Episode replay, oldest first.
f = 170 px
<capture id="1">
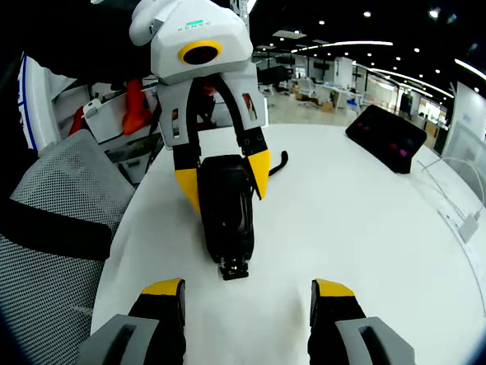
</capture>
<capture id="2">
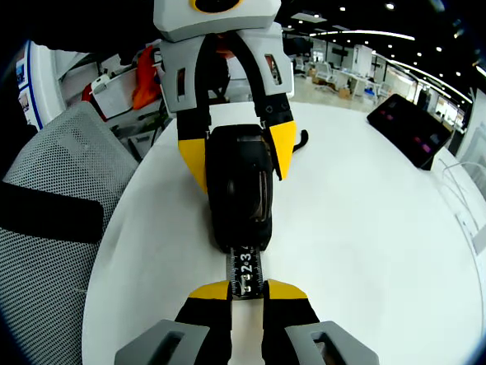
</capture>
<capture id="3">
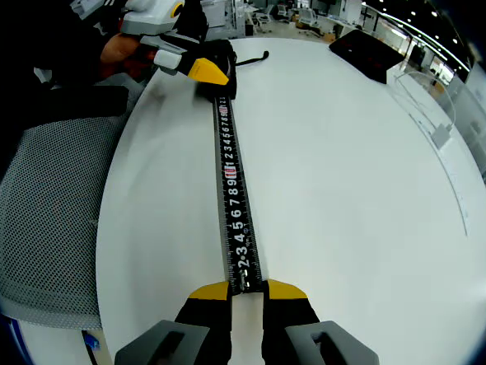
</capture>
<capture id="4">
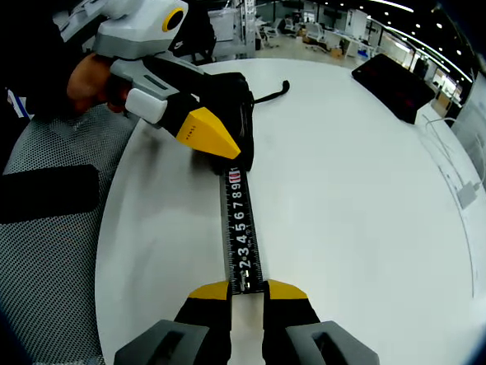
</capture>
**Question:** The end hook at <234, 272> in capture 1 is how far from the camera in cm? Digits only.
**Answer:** 14.3

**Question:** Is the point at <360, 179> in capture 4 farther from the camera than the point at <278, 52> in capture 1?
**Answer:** No.

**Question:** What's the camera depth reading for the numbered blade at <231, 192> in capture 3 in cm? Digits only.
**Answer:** 14.9

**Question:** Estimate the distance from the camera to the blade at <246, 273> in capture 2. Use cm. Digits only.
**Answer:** 11.4

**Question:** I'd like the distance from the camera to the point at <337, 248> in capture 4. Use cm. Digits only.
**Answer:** 12.6

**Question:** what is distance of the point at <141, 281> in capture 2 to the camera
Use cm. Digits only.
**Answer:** 11.8

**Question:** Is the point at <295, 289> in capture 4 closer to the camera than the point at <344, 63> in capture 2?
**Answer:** Yes.

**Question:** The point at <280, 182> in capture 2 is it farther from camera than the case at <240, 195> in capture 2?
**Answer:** Yes.

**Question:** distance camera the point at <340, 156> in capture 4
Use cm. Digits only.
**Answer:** 17.9

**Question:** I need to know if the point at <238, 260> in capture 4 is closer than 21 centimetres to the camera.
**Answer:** Yes.

